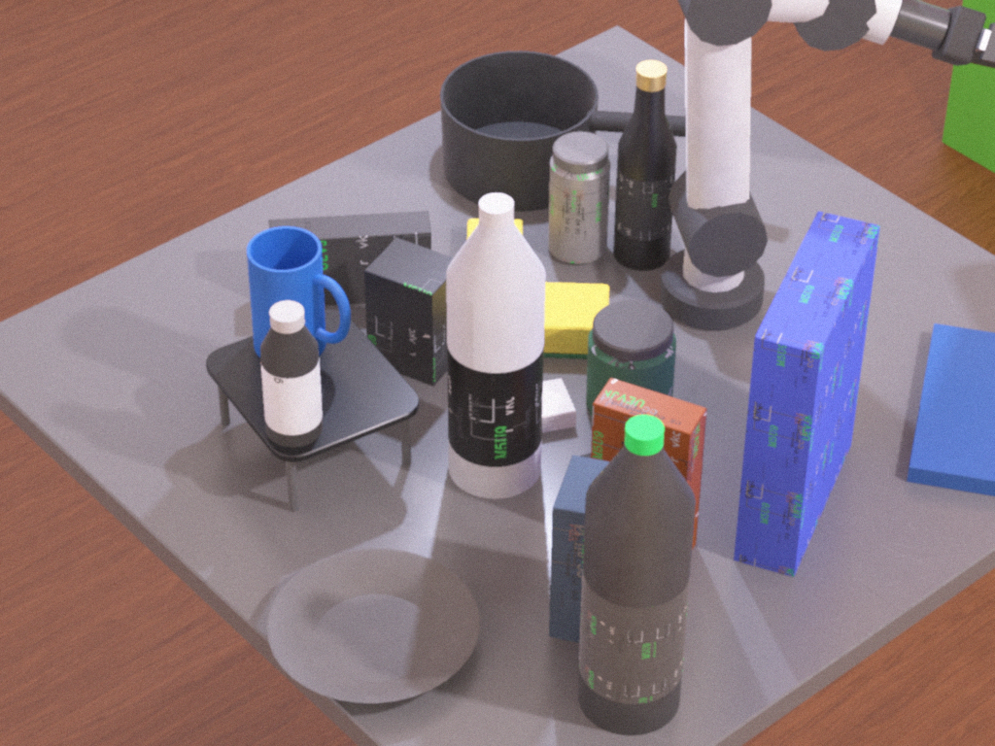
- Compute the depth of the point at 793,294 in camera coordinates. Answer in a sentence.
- The z-distance from the camera to the point at 793,294 is 7.0 feet.
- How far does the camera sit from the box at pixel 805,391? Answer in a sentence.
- In this image, the depth of the box at pixel 805,391 is roughly 6.9 feet.
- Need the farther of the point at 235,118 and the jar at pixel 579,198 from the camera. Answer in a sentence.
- Of the point at 235,118 and the jar at pixel 579,198, the more remote from the camera is the point at 235,118.
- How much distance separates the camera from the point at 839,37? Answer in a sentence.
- In camera coordinates, the point at 839,37 has a depth of 7.9 feet.
